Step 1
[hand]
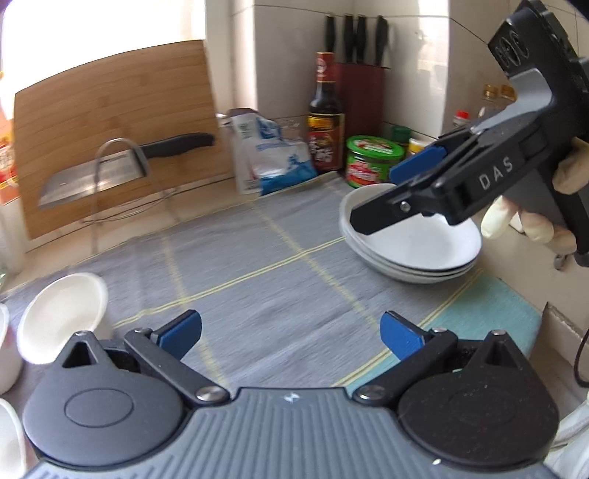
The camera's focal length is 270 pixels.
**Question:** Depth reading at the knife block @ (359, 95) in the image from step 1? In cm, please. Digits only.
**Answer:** 47.0

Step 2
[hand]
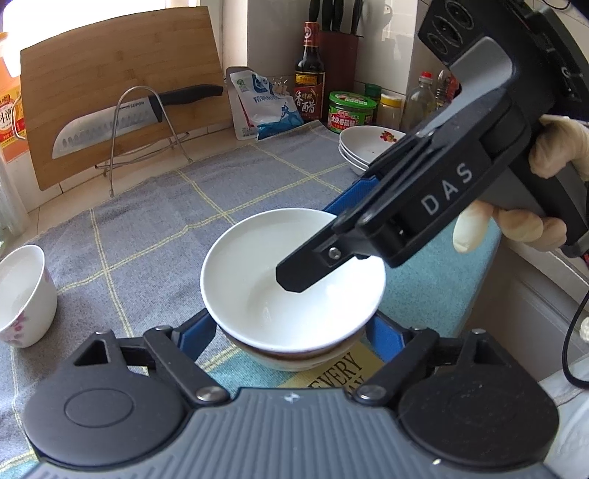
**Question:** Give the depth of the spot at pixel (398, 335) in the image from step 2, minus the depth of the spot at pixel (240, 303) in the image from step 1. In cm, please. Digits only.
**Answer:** -16.9

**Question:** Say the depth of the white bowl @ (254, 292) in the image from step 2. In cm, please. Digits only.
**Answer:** 17.4

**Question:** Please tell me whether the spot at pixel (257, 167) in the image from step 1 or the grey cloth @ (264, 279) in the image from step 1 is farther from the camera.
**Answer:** spot at pixel (257, 167) in the image from step 1

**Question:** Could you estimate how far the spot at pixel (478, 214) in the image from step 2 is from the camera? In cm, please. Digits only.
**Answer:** 13.3

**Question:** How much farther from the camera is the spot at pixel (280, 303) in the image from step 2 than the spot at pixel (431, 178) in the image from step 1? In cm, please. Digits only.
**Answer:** 5.2

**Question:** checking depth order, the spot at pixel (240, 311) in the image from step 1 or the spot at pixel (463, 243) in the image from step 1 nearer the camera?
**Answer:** spot at pixel (240, 311) in the image from step 1

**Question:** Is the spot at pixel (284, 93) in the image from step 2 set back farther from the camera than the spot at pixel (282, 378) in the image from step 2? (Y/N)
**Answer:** Y

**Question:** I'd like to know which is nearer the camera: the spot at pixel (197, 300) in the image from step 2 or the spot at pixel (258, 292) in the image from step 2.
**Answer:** spot at pixel (258, 292) in the image from step 2

